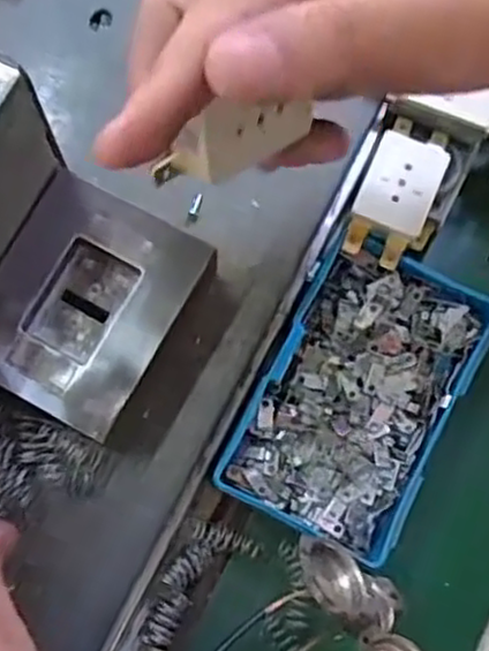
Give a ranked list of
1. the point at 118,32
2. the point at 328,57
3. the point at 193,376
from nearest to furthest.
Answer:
the point at 328,57
the point at 193,376
the point at 118,32

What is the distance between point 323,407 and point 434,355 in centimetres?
4.8

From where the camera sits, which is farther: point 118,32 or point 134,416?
point 118,32

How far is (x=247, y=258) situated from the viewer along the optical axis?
0.303m

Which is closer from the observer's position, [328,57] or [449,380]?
[328,57]

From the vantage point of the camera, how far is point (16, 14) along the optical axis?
0.326 meters

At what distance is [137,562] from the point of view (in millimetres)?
278

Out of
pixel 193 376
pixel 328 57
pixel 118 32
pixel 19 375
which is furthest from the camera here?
pixel 118 32

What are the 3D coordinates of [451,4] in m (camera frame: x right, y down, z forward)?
(0.045, -0.070, 0.180)

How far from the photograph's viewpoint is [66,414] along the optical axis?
0.262 metres

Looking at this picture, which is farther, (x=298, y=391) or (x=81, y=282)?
(x=298, y=391)

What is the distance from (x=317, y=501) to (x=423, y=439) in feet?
0.156

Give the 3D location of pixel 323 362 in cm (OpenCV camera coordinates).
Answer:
(3.2, 1.5, 31.8)

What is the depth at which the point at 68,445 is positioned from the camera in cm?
27.0

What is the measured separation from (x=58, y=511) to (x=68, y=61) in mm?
182

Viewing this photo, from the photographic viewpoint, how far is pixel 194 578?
297 millimetres

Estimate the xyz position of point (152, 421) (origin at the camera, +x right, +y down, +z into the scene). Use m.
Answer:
(-0.034, 0.036, 0.287)

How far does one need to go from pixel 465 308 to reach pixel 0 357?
18.0 centimetres

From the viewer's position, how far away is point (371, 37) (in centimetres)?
17.8

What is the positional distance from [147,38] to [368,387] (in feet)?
0.537

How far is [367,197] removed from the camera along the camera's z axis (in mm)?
308

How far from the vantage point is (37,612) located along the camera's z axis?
0.269 metres

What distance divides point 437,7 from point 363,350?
162 mm
